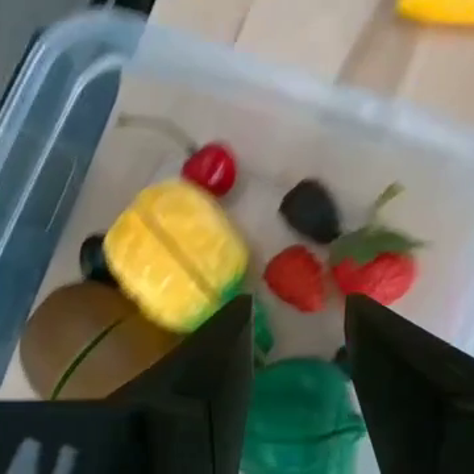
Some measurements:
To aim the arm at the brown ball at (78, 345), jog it 77mm left and 34mm down.
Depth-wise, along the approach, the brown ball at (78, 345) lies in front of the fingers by 33mm.
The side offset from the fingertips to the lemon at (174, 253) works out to 42mm left.
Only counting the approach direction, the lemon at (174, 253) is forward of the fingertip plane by 43mm.
